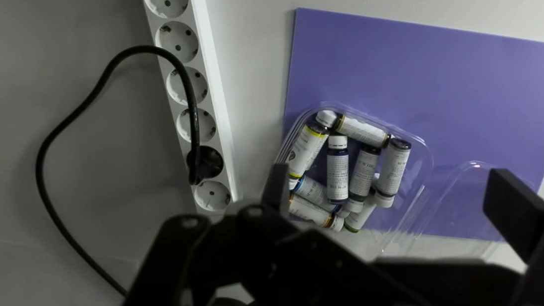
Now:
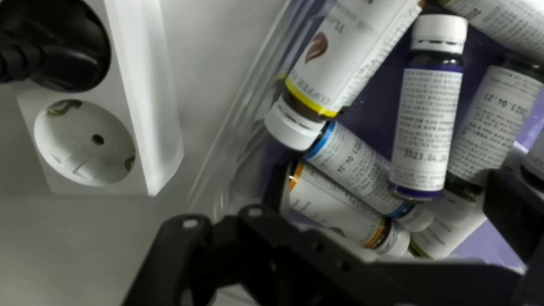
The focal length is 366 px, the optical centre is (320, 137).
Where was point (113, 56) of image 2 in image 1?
[224, 164]
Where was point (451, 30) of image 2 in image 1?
[340, 141]
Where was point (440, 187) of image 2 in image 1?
[346, 197]
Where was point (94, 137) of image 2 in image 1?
[210, 192]
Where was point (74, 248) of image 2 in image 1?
hidden
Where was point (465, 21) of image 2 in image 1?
[345, 136]
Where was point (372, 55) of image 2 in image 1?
[310, 156]
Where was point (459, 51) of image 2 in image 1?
[345, 147]
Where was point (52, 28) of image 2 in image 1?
[207, 159]
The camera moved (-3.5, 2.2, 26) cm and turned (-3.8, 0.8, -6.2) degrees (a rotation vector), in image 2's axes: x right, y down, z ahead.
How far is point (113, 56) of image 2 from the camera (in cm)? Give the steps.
Same point in image 1: (224, 164)
Lens distortion: small
With the camera's turn undone = (224, 164) rotated by (3.8, -0.8, 6.2) degrees = (218, 129)
Parallax in x = 218 − 113 = 105 px
Pixels from centre = 218 − 320 = -102 px
Depth = (focal length × move right − pixels from centre × move ahead) ÷ parallax = (366 × (-3.5) − (-102) × 26) ÷ 105 = (-1281 − (-2652)) ÷ 105 = 1371 ÷ 105 = 13.1 cm
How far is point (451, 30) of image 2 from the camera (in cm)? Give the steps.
Same point in image 1: (340, 141)
Lens distortion: small
With the camera's turn undone = (340, 141) rotated by (3.8, -0.8, 6.2) degrees = (336, 119)
Parallax in x = 336 − 451 = -115 px
Pixels from centre = 336 − 320 = 16 px
Depth = (focal length × move right − pixels from centre × move ahead) ÷ parallax = (366 × (-3.5) − 16 × 26) ÷ (-115) = (-1281 − 416) ÷ (-115) = -1697 ÷ (-115) = 14.8 cm
